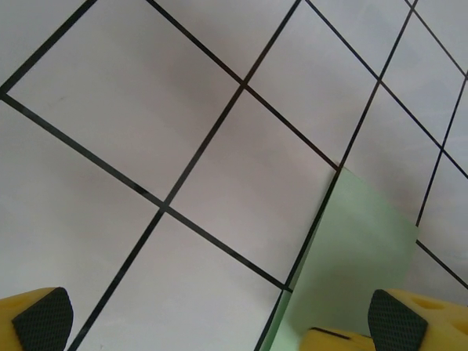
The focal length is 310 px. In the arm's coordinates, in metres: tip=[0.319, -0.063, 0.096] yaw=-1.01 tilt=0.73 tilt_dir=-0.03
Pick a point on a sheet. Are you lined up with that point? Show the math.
Sheet: pixel (353, 242)
Spot straight below the gripper: (148, 269)
Gap right in the picture ≈ 0.158 m
Gap up in the picture ≈ 0.012 m
Picture right, in the arm's axes = (cos(yaw), sin(yaw)) = (cos(-1.01), sin(-1.01)) = (0.532, -0.847)
Picture up, in the arm's axes = (-sin(yaw), cos(yaw)) = (0.847, 0.532)
Move = gap right × picture right + gap up × picture up = 0.158 × (0.532, -0.847) + 0.012 × (0.847, 0.532) = (0.094, -0.127) m
Goal = tip + move = (0.319, -0.063) + (0.094, -0.127) = (0.413, -0.190) m
Length of the move = √(0.094² + (-0.127)²) = 0.158 m
Lined up (within 0.02 m)? 0.158 ≥ 0.02, so no
